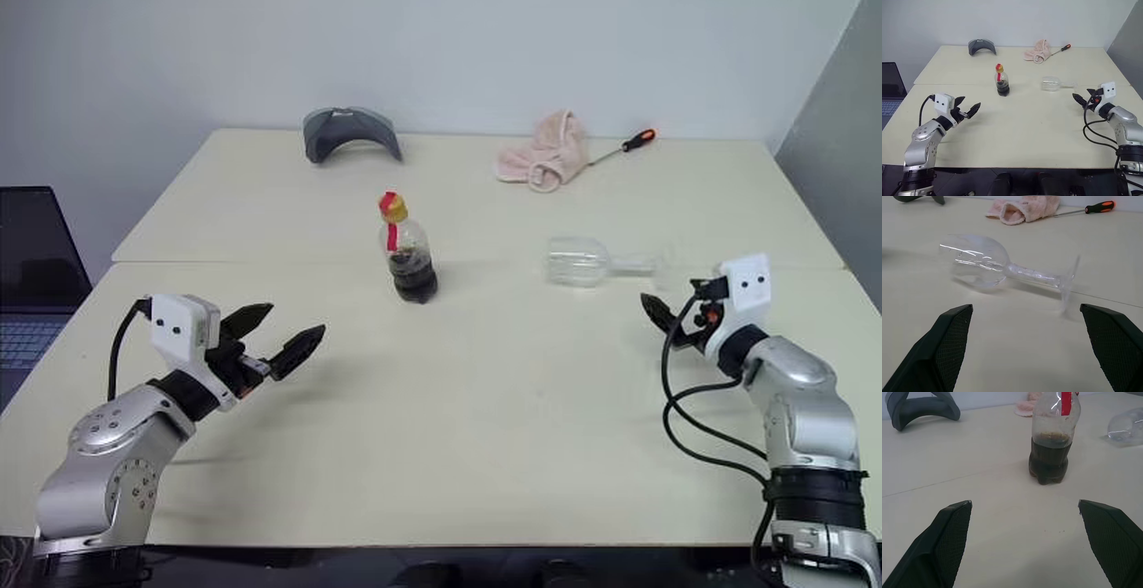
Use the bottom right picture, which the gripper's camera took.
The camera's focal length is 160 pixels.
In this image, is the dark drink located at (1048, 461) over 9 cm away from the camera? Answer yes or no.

Yes

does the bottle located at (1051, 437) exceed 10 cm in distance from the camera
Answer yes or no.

Yes

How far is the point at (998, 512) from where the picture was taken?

Estimated at 21.0 cm.

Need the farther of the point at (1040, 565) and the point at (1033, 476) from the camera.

Looks like the point at (1033, 476).

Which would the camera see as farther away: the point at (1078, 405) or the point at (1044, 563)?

Farther: the point at (1078, 405)

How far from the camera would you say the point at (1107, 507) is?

It's 8.0 cm away.

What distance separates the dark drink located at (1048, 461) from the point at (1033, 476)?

It comes to 4.6 cm.

